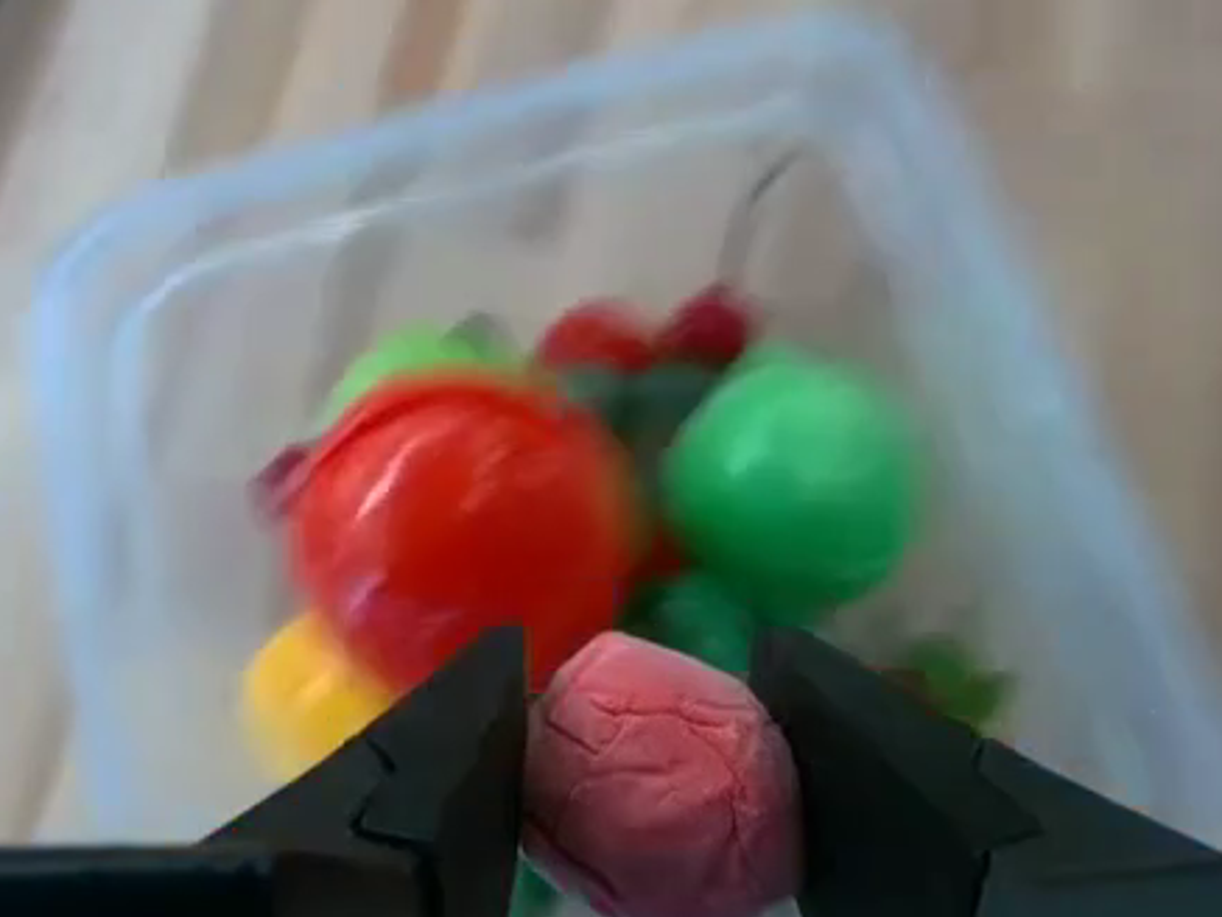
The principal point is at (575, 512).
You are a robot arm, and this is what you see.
Hey, could you tell me where the green ball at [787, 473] sits relative to the gripper camera? Give me x, y, z in centimeters, with the axes defined as x right, y down, z forward.
=> [3.9, -0.7, 16.8]
